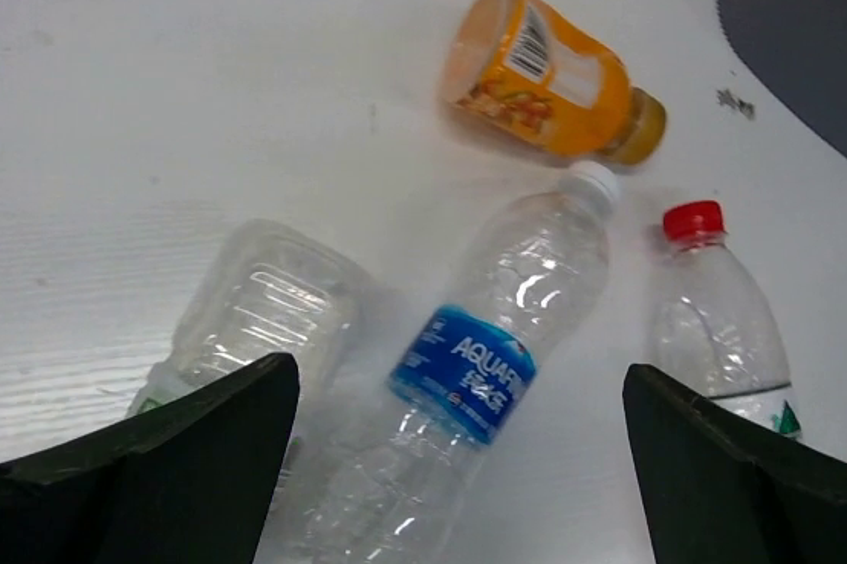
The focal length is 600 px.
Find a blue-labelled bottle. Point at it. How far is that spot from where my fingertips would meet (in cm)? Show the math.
Where the fingertips would meet: pixel (457, 371), depth ~ 14.9 cm
Blue-labelled bottle: pixel (482, 375), depth ~ 24.6 cm
Forward = object depth - fingertip depth = 24.6 - 14.9 = 9.7 cm
Right of the fingertips ~ 0.6 cm
Down from the fingertips ~ 1.3 cm
Total distance = sqrt(forward**2 + right**2 + down**2) = sqrt(9.7**2 + 0.6**2 + 1.3**2) = 9.8 cm
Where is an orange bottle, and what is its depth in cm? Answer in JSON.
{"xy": [552, 77], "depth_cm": 27.4}
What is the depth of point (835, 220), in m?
0.398
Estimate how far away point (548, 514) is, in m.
0.307
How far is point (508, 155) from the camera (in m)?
0.334
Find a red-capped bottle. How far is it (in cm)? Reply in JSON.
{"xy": [711, 314], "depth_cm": 32.4}
